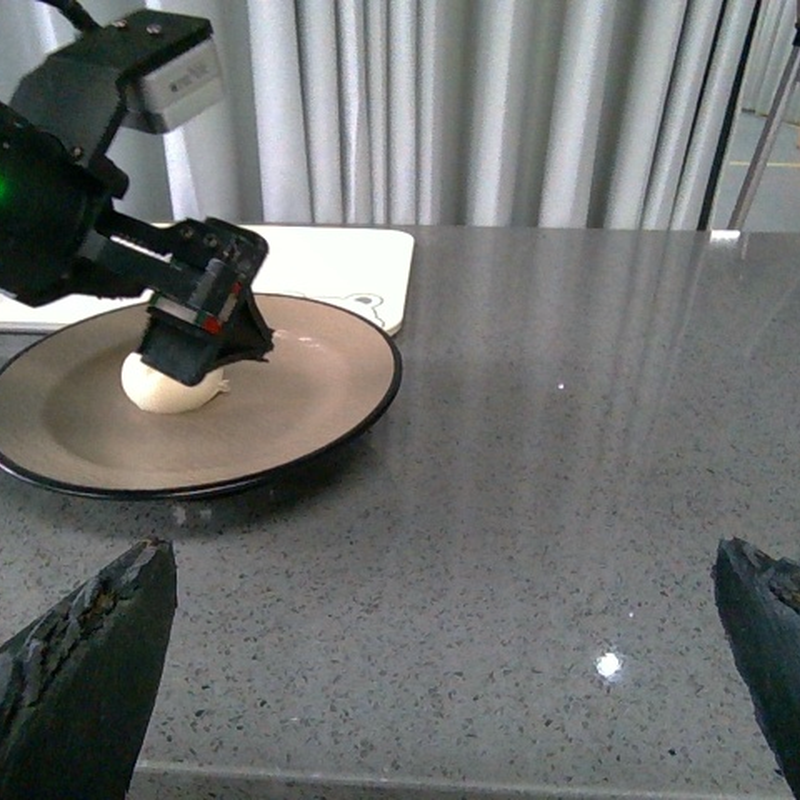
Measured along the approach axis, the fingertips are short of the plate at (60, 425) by 22.0 cm.
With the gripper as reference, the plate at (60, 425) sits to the left.
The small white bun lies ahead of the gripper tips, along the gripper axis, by 24.4 cm.
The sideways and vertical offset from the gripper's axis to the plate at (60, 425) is 17.5 cm left and 11.2 cm down.
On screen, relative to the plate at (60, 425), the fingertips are lower.
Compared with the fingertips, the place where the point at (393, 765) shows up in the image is lower.
